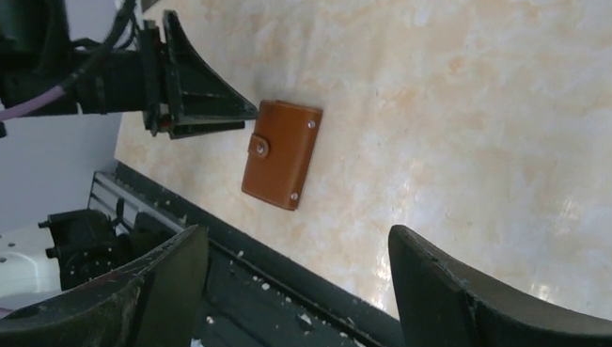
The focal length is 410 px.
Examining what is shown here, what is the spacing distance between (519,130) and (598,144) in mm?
47

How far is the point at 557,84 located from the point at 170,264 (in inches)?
10.75

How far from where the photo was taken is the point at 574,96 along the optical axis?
0.854ft

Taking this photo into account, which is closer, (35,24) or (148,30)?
(35,24)

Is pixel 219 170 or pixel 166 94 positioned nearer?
pixel 166 94

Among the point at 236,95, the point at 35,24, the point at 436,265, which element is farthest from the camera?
the point at 236,95

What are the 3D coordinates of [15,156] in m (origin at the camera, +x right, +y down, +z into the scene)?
(-0.483, -0.028, 0.672)

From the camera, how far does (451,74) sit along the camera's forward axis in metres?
0.318

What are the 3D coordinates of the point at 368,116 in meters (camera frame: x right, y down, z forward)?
(0.056, -0.052, 0.367)

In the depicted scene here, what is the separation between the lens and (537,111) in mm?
275

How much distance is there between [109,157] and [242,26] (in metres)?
0.430

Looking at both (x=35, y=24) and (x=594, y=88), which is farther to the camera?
(x=35, y=24)

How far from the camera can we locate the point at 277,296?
1.378ft

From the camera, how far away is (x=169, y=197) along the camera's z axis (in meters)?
0.588

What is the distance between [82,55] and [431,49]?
0.289 meters

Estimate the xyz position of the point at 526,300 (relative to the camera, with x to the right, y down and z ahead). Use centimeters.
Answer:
(4.5, 2.6, 8.1)

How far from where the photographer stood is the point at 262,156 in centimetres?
42.8

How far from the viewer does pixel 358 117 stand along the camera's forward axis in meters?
0.374

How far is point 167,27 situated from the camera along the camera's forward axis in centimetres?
35.7

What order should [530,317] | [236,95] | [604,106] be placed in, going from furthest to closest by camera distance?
1. [236,95]
2. [604,106]
3. [530,317]

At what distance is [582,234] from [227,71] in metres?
0.416

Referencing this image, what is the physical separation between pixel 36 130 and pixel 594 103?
769mm

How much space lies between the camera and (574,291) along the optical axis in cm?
25.0
